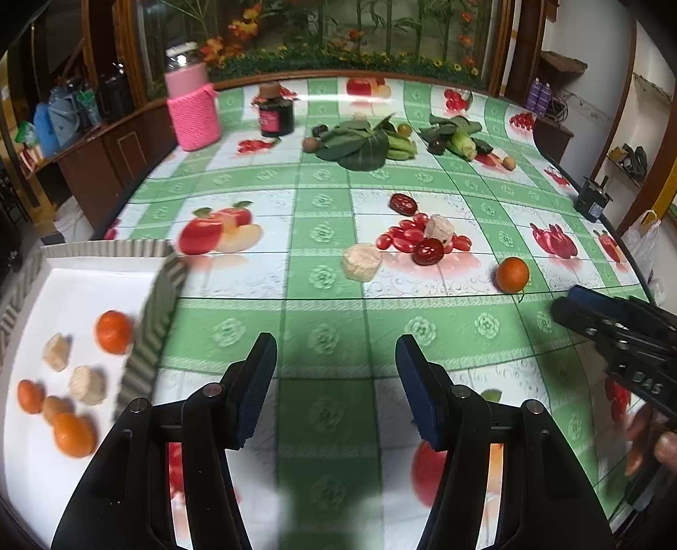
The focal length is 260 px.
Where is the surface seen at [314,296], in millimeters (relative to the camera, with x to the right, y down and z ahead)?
(-17, 16, 194)

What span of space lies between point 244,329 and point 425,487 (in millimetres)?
158

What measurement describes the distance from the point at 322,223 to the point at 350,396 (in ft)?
0.512

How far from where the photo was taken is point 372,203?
266mm

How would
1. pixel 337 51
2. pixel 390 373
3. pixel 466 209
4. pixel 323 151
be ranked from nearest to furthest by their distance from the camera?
pixel 390 373
pixel 466 209
pixel 323 151
pixel 337 51

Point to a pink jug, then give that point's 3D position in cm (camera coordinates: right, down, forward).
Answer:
[192, 110], at (-22.1, -25.1, 30.2)

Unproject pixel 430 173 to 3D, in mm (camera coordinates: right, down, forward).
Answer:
(120, -132, 314)

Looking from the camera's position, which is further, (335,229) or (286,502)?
(335,229)

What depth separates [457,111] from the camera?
0.452 metres

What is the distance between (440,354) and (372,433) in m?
0.071

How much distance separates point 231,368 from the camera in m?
0.089

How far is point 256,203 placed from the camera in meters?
0.262

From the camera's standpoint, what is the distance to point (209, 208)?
0.847 feet

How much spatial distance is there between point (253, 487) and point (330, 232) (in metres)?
0.208

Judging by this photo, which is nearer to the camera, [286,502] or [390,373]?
[286,502]

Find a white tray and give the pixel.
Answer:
(72, 271)

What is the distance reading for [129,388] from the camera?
108 millimetres

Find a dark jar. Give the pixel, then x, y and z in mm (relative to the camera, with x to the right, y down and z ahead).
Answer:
[276, 115], at (-93, -244, 344)

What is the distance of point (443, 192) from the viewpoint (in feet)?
0.938

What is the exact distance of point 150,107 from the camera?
823 mm
